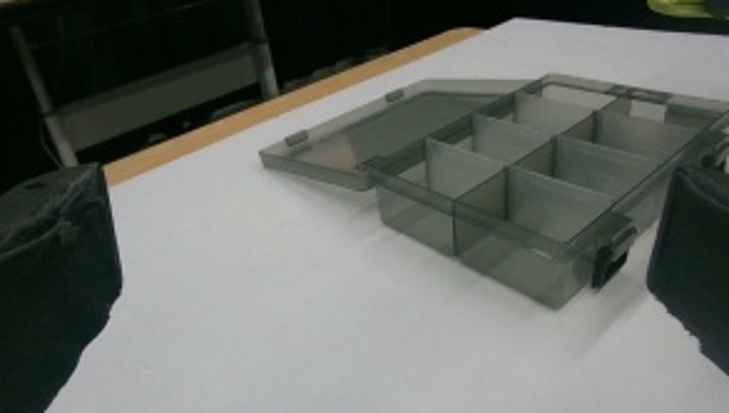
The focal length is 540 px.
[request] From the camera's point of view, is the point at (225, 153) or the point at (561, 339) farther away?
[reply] point at (225, 153)
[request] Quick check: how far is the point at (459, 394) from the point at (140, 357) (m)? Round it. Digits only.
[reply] 0.16
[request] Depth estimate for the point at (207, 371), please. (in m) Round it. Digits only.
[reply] 0.26
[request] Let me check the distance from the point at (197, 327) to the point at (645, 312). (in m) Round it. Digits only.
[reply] 0.22
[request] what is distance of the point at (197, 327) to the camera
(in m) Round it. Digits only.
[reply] 0.28
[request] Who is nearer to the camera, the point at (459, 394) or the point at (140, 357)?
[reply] point at (459, 394)
